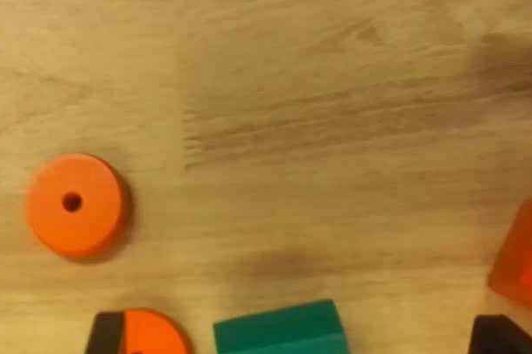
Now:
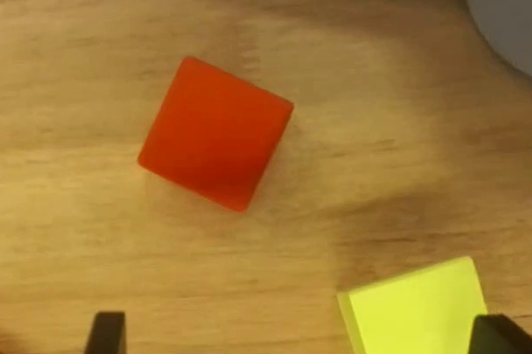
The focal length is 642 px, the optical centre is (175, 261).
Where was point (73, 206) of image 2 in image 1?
[410, 324]
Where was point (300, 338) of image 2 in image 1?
out of view
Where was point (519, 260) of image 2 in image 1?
out of view
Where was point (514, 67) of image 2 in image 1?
out of view
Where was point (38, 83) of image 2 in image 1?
[375, 211]
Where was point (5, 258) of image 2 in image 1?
out of view
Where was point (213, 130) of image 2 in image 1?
out of view
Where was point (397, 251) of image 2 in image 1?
out of view
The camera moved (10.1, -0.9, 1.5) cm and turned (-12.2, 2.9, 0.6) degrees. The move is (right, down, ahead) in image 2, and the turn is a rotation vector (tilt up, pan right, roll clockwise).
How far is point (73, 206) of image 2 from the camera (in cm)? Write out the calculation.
Match in image 1: (410, 324)
Lens distortion: small
Without the rotation = (410, 324) rotated by (12.2, -2.9, -0.6) degrees = (374, 185)
Shift in x = 374 − 73 = 301 px
Pixels from centre = 374 − 175 = 199 px
Depth = (focal length × move right − pixels from centre × move ahead) / shift = (642 × 10.1 − 199 × 1.5) / 301 = (6484.2 − 298.5) / 301 = 6185.7 / 301 = 20.6 cm
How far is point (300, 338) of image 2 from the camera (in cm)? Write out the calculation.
Match in image 1: out of view, so can't triangulate
Estimated depth ≈ 20.7 cm
